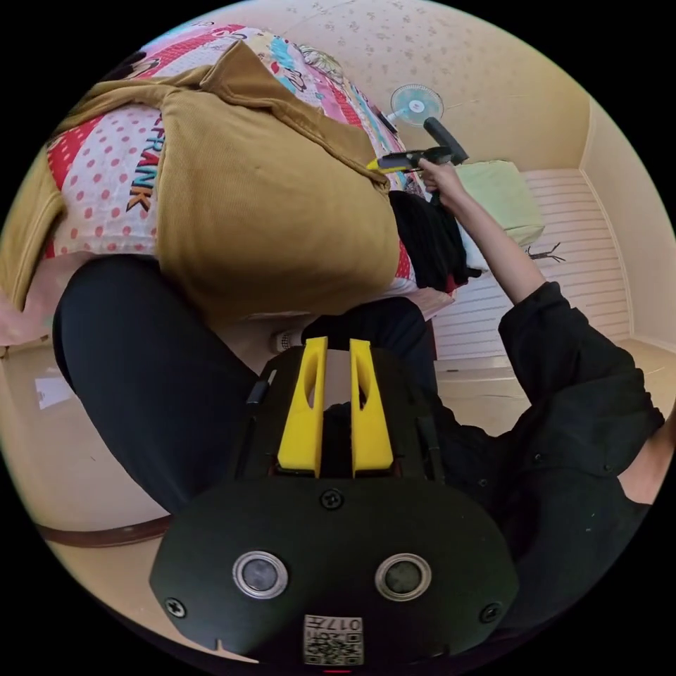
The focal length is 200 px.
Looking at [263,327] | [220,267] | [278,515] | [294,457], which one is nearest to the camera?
[278,515]

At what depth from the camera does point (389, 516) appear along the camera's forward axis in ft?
0.137

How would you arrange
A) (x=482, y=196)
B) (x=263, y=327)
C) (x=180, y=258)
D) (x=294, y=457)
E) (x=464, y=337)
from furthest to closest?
(x=464, y=337), (x=482, y=196), (x=263, y=327), (x=180, y=258), (x=294, y=457)

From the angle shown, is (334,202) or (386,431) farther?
(334,202)

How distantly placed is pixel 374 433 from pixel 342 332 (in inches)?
23.90

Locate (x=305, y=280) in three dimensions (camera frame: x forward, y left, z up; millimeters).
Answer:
(301, 57, 103)

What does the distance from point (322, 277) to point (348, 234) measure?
0.263 ft

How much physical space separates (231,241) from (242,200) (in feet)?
0.146

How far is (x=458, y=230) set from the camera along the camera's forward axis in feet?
1.978

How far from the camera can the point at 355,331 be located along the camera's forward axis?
63.5cm

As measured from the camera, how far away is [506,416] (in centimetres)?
82.2

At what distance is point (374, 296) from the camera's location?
1.740 ft

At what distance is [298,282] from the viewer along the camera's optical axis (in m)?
0.298

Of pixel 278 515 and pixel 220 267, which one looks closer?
pixel 278 515

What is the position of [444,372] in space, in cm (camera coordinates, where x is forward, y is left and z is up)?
(232.0, -131.0, -32.8)

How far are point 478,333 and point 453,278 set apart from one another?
1993 mm

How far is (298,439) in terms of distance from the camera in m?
0.069

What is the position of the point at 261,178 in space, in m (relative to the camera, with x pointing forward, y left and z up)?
(0.161, 0.088, 0.184)

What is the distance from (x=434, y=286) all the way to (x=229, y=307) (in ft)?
1.825

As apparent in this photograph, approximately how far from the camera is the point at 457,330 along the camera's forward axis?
236.7 cm

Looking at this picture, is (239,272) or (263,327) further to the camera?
(263,327)

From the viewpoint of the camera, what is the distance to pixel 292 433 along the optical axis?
70mm

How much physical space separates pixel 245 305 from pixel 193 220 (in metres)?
0.179
